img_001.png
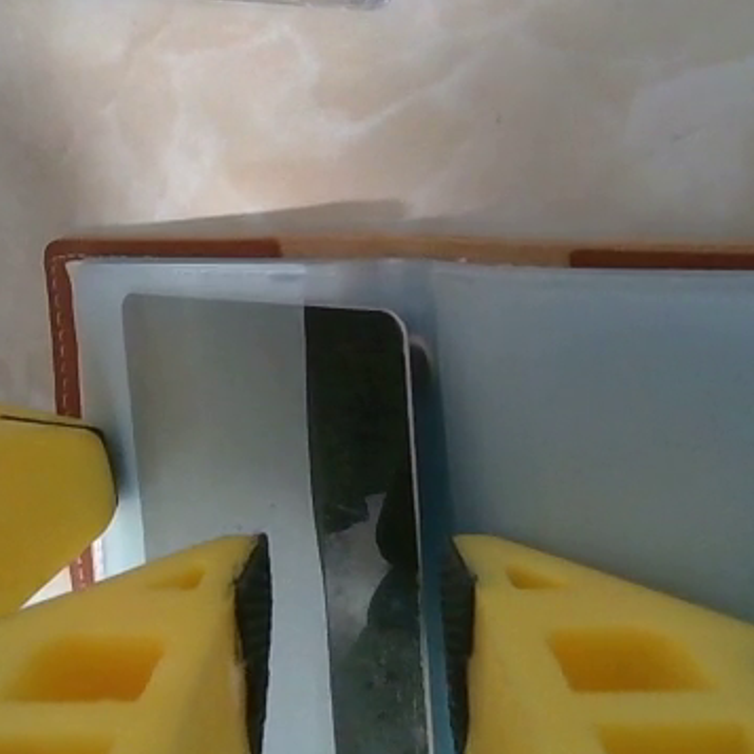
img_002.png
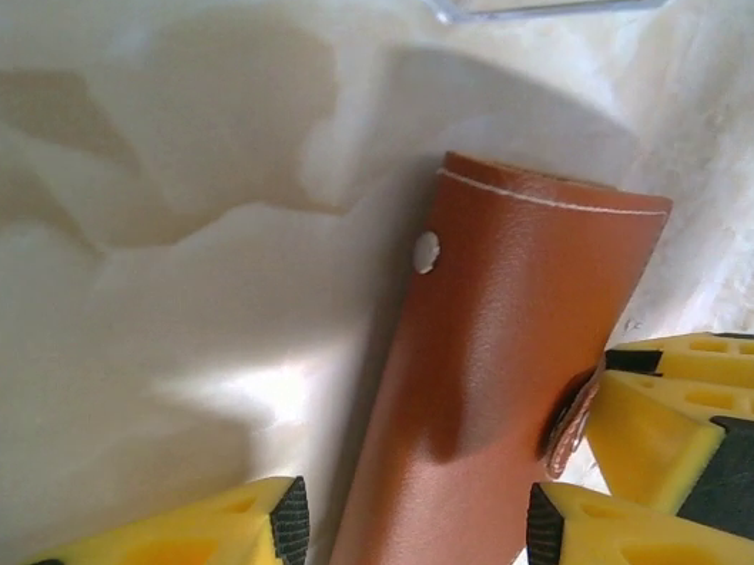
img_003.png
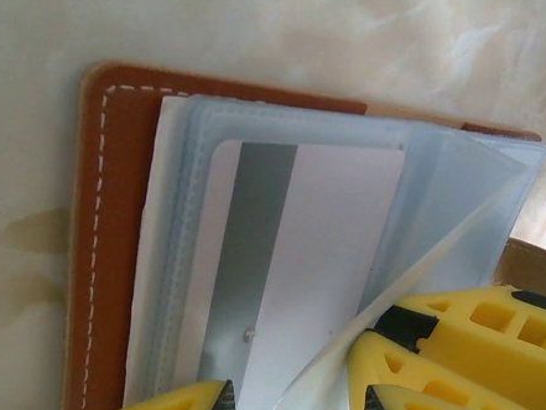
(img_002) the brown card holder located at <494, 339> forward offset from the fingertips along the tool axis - 0.8 cm
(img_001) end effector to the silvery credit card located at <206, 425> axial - 3.2 cm
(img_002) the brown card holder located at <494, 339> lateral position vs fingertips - right by 1.2 cm
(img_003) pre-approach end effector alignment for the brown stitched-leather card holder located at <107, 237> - left by 3.0 cm, up by 3.8 cm
